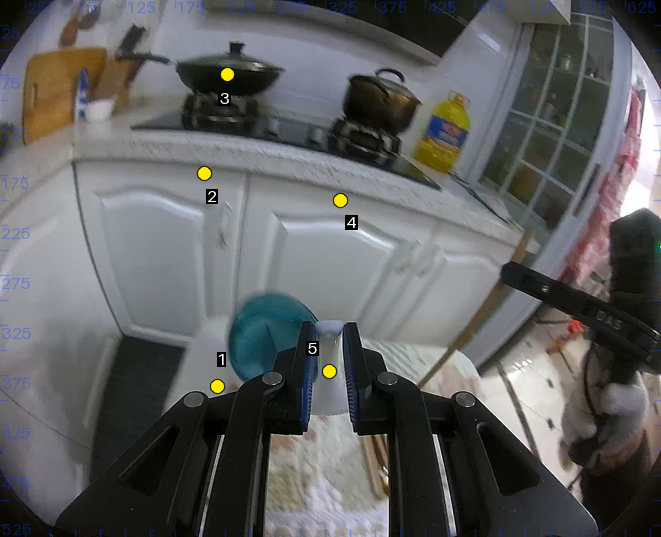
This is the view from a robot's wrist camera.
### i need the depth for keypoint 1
approx. 32.4 cm

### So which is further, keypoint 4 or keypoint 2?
keypoint 4

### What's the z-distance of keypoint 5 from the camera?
approx. 11.7 cm

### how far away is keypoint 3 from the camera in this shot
approx. 44.9 cm

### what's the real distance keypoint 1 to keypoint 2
approx. 37.7 cm

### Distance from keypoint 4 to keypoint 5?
approx. 43.4 cm

